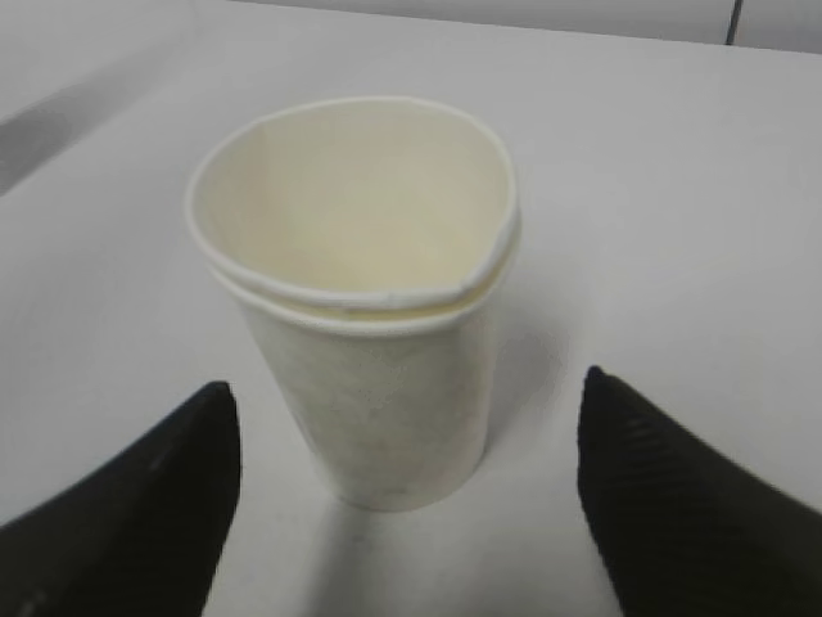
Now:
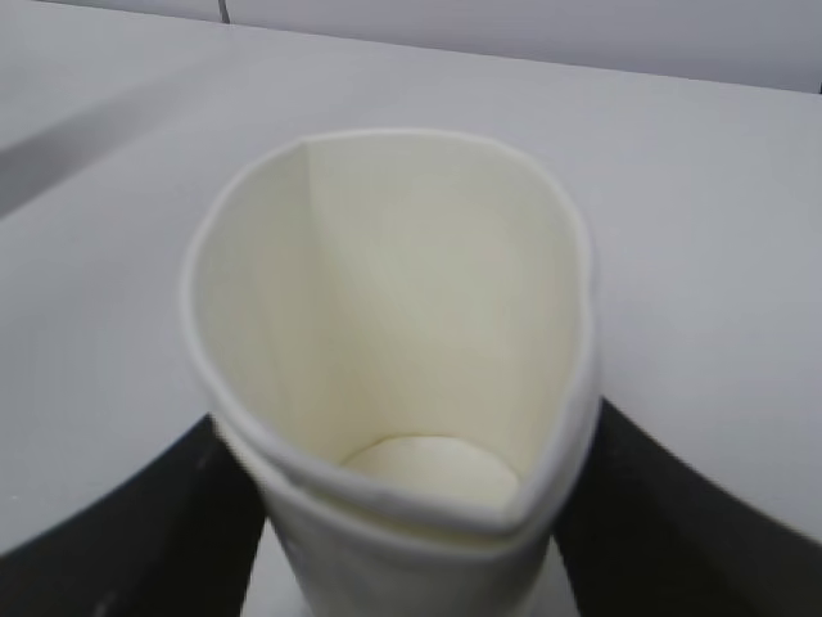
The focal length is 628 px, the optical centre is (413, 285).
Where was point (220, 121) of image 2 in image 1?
[203, 88]
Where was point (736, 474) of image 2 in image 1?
[649, 337]
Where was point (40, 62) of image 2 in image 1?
[16, 39]
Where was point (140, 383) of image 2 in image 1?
[176, 307]
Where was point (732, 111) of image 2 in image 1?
[655, 62]
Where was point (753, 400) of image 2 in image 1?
[663, 286]
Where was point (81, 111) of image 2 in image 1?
[68, 83]
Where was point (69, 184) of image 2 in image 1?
[74, 150]
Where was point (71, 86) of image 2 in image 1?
[53, 61]
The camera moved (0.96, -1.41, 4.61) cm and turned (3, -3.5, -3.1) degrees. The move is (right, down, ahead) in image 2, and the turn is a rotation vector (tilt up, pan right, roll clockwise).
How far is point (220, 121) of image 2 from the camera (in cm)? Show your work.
Same point in image 1: (203, 88)
Lens distortion: small
Without the rotation = (203, 88) rotated by (-3, 3.5, 3.1) degrees = (257, 117)
Shift in x = 257 - 220 = 37 px
Pixels from centre = 257 - 413 = -156 px
Depth = (focal length * move right - pixels from centre * move ahead) / shift = (628 * 0.96 - (-156) * 4.61) / 37 = (602.88 - (-719.16)) / 37 = 1322.04 / 37 = 35.7 cm
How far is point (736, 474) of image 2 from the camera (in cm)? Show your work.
Same point in image 1: (649, 337)
Lens distortion: small
Without the rotation = (649, 337) rotated by (-3, 3.5, 3.1) degrees = (691, 386)
Shift in y = 386 - 474 = -88 px
Pixels from centre = 386 - 285 = 101 px
Depth = (focal length * move down - pixels from centre * move ahead) / shift = (628 * (-1.41) - 101 * 4.61) / (-88) = (-885.48 - 465.61) / (-88) = -1351.09 / (-88) = 15.4 cm
